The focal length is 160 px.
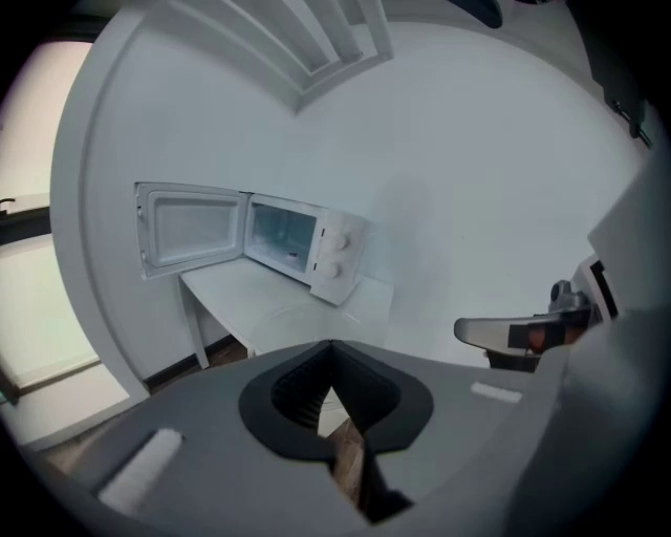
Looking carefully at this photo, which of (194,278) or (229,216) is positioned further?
(229,216)

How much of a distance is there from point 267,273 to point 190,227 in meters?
0.277

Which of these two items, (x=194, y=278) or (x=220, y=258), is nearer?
(x=194, y=278)

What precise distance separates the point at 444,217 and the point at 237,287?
783 mm

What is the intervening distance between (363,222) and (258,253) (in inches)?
15.35

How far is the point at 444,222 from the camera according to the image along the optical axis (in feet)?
1.850

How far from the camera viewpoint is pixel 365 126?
604mm

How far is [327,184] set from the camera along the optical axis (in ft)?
2.404

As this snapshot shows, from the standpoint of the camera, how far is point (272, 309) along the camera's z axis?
13.85 inches

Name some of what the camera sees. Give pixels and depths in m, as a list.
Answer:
- microwave (320, 251): 0.410 m

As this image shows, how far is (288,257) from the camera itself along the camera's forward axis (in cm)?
57.9

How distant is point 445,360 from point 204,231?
1.160 metres

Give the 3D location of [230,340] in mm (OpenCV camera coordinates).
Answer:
(-695, 502, 900)

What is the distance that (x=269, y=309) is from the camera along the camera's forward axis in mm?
350

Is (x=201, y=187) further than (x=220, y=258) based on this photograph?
No

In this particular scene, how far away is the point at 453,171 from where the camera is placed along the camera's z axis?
50.3cm

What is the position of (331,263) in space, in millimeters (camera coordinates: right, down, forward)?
(-3, -6, 391)

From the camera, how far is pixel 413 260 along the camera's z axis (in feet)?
2.112
